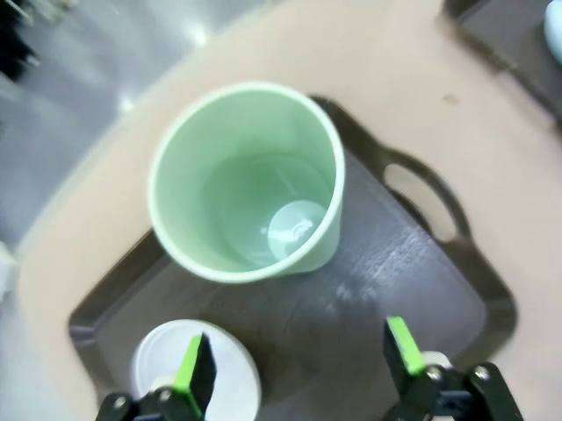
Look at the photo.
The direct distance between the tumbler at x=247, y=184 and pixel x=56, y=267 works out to 262mm.
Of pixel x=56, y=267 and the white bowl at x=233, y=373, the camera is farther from pixel x=56, y=267.
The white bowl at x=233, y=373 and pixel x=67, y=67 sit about 2000mm from each other.
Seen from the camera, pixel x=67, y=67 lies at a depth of 1466mm.
